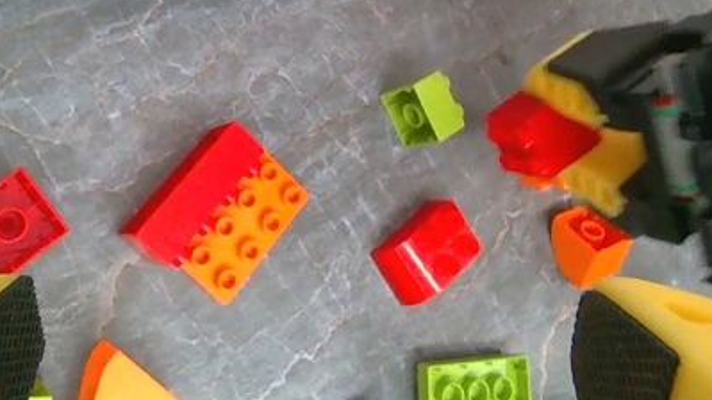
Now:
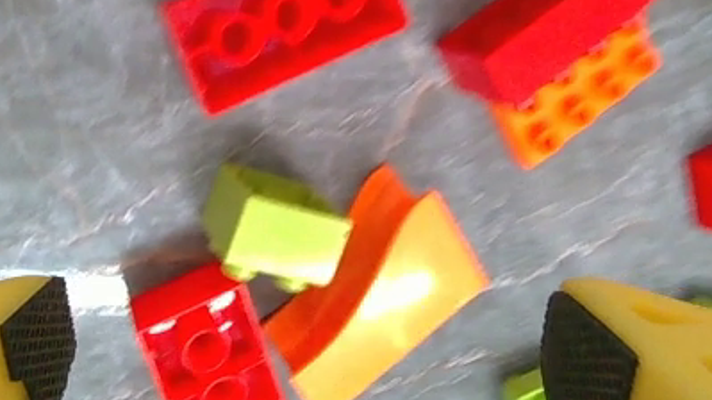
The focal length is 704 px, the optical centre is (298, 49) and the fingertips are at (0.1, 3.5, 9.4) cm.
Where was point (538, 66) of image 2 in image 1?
[180, 228]
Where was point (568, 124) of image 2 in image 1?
[245, 260]
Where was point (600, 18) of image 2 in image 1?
[221, 178]
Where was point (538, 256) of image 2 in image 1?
[266, 373]
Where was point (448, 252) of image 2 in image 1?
out of view
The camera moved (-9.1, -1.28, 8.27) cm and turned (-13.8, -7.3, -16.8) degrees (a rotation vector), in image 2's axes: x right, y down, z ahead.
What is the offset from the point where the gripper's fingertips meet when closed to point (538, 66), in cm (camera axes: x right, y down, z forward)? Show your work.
Match in image 1: (180, 228)
Lens distortion: small
Corrected for the turn = (180, 228) rotated by (13.8, 7.3, 16.8) degrees = (251, 29)
Shift in x = 251 − 538 = -287 px
Pixels from centre = 251 − 298 = -47 px
Depth = (focal length × move right − pixels from centre × move ahead) ÷ shift = (704 × (-9.1) − (-47) × 8.27) ÷ (-287) = (-6406.4 − (-388.69)) ÷ (-287) = -6017.71 ÷ (-287) = 21.0 cm
Right of the camera = (x − centre x) × depth ÷ focal length = (538 − 298) × 21.0 ÷ 704 = 7.2 cm
Down from the camera = (y − centre y) × depth ÷ focal length = (66 − 49) × 21.0 ÷ 704 = 0.5 cm
From the fingertips = (right, down, depth) − fingertips = (7.2, 0.5, 21.0) − (0.1, 3.5, 9.4) = (7.1, -3.0, 11.6) cm
Between the fingers? no
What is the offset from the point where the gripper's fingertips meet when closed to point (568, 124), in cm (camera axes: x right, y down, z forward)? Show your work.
Match in image 1: (245, 260)
Lens distortion: small
Corrected for the turn = (245, 260) rotated by (13.8, 7.3, 16.8) degrees = (302, 76)
Shift in x = 302 − 568 = -266 px
Pixels from centre = 302 − 298 = 4 px
Depth = (focal length × move right − pixels from centre × move ahead) ÷ shift = (704 × (-9.1) − 4 × 8.27) ÷ (-266) = (-6406.4 − 33.08) ÷ (-266) = -6439.48 ÷ (-266) = 24.2 cm
Right of the camera = (x − centre x) × depth ÷ focal length = (568 − 298) × 24.2 ÷ 704 = 9.3 cm
Down from the camera = (y − centre y) × depth ÷ focal length = (124 − 49) × 24.2 ÷ 704 = 2.6 cm
From the fingertips = (right, down, depth) − fingertips = (9.3, 2.6, 24.2) − (0.1, 3.5, 9.4) = (9.2, -0.9, 14.8) cm
Between the fingers? no
